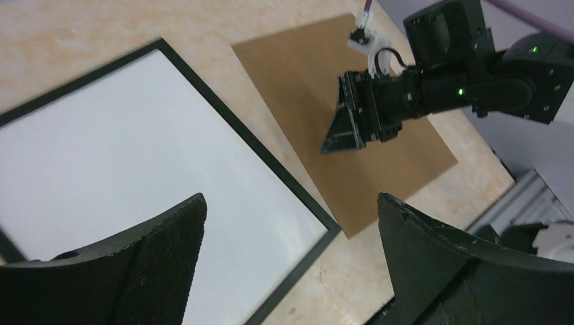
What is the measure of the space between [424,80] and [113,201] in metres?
0.43

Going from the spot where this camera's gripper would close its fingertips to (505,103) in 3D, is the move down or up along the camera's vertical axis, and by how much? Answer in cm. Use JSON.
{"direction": "up", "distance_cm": 7.5}

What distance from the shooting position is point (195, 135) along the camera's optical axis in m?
0.46

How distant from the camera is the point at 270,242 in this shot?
0.43m

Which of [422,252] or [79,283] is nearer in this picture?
[79,283]

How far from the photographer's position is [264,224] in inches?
17.39

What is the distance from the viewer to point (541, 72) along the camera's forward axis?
9.88 inches

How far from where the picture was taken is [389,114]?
37.5 cm

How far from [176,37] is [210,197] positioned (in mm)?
295

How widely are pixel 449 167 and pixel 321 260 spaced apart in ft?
1.10

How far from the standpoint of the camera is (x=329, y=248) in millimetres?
458

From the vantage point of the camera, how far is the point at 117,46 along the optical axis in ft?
1.56

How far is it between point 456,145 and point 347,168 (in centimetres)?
26.9

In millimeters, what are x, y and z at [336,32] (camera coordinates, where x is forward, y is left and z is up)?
(626, -95, 279)

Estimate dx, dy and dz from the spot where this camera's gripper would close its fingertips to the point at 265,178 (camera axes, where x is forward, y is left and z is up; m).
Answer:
(0.318, 0.043, -0.006)

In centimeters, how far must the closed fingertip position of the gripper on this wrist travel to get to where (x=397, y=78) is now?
28.4

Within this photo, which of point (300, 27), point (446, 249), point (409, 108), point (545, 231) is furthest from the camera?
point (300, 27)

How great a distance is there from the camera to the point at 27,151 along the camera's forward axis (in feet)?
1.26

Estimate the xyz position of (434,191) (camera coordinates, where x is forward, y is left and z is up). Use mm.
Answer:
(553, -272, -54)

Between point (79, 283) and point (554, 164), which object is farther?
point (554, 164)

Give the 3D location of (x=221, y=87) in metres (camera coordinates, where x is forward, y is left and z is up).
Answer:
(0.503, 0.121, 0.129)

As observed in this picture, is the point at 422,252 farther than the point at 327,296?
No

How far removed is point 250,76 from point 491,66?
0.37 metres

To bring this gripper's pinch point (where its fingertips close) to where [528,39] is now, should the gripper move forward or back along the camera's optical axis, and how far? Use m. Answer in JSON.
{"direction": "forward", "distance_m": 0.131}

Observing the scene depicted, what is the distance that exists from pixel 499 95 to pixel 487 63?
4.1 cm

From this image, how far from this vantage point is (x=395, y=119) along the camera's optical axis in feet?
1.25

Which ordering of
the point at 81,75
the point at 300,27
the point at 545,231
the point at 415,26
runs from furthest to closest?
the point at 300,27, the point at 81,75, the point at 545,231, the point at 415,26
